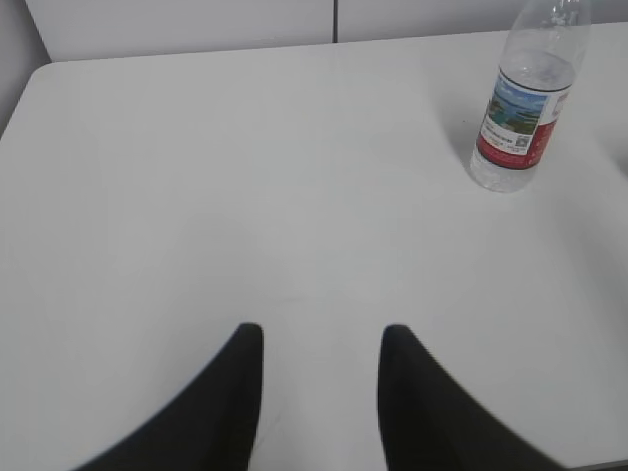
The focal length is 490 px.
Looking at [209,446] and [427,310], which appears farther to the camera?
[427,310]

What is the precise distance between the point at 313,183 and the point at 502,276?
0.651 ft

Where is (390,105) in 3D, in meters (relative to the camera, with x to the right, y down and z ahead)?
(0.092, -0.157, 0.588)

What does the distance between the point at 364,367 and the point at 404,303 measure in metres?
0.066

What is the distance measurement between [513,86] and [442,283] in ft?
0.570

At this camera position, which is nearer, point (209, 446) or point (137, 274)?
point (209, 446)

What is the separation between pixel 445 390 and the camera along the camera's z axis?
0.292ft

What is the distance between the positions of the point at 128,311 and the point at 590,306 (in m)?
0.367

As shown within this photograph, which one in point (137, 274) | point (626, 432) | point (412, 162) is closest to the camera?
point (626, 432)

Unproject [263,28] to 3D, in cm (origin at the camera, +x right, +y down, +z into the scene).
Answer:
(-7.1, -29.3, 68.9)

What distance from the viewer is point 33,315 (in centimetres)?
39.6

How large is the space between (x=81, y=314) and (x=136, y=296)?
0.042 metres

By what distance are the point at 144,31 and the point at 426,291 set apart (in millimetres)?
535

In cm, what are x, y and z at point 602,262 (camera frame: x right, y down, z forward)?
(24.6, 2.3, 42.4)

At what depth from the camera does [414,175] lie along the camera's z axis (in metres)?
0.504

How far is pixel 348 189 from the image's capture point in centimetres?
49.1

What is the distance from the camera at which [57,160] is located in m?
0.522

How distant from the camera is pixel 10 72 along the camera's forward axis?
2.050ft

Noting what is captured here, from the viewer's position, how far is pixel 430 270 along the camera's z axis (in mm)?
422

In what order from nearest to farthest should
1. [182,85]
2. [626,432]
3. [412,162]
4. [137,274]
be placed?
[626,432] < [137,274] < [412,162] < [182,85]

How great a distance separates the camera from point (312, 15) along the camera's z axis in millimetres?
682

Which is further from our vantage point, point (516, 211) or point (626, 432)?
point (516, 211)

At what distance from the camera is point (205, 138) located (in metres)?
0.547
